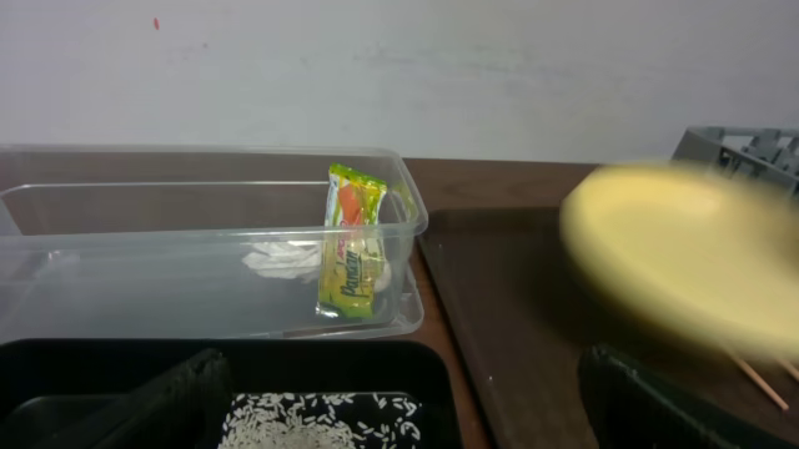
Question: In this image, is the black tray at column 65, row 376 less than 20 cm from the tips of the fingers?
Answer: Nope.

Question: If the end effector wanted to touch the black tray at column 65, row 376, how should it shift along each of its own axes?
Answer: 20.2 cm to the left / 11.5 cm down / 10.5 cm forward.

